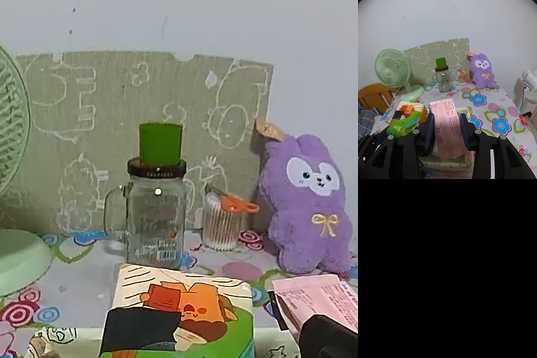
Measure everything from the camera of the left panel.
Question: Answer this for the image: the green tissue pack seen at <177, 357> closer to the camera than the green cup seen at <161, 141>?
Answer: Yes

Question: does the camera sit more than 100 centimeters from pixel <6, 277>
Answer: No

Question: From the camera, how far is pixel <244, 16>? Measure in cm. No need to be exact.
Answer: About 53 centimeters

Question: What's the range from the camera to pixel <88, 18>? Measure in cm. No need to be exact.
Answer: About 50 centimeters

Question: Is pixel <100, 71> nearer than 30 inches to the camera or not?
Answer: Yes

